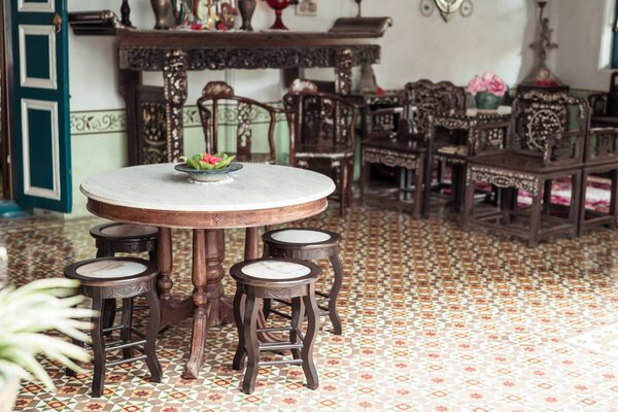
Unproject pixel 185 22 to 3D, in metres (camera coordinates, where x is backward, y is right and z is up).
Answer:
(-7.11, -1.05, 1.58)

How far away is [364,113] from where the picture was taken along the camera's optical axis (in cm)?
851

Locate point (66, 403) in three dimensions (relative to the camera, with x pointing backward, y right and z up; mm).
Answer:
(-3684, -1078, -876)

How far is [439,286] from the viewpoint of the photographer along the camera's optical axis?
546 centimetres

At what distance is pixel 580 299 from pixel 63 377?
10.4 feet

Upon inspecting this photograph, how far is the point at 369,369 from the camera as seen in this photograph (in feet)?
13.4

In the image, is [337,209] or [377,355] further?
[337,209]

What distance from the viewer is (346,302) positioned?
16.7 feet

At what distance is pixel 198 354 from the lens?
159 inches

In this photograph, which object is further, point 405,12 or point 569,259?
point 405,12

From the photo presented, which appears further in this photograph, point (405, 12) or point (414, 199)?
point (405, 12)

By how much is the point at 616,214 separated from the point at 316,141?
113 inches

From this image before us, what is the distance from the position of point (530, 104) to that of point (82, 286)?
4.26 meters

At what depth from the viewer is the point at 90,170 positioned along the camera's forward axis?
7.28 meters

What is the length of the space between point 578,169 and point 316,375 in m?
3.71

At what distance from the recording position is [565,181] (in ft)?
30.7

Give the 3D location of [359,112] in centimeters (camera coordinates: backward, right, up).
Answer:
(-868, 53, 98)

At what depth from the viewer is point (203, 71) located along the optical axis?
7.81 meters

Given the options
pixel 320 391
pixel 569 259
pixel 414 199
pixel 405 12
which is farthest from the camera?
pixel 405 12

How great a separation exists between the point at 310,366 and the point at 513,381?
98cm

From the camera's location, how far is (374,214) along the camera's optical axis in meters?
7.62

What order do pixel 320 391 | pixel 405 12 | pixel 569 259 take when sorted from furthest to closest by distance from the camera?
pixel 405 12, pixel 569 259, pixel 320 391

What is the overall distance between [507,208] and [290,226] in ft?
6.37
